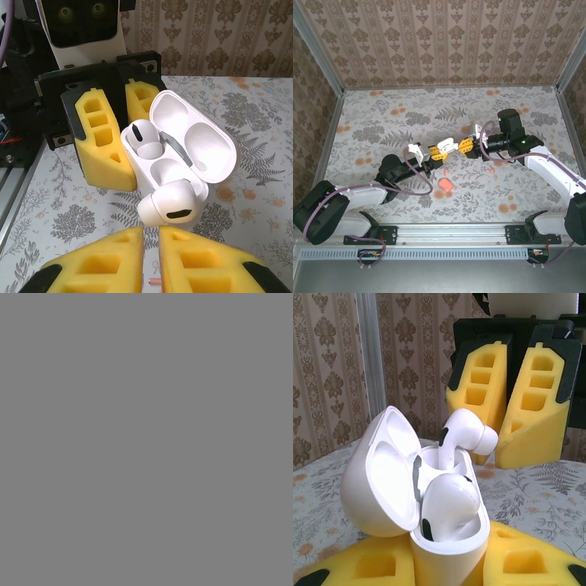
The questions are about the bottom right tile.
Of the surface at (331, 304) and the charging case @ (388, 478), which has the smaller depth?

charging case @ (388, 478)

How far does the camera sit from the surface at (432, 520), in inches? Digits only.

3.0

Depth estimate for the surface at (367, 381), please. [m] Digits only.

0.847

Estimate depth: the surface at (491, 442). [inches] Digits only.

4.5

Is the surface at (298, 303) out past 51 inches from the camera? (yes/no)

No

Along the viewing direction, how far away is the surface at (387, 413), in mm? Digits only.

93

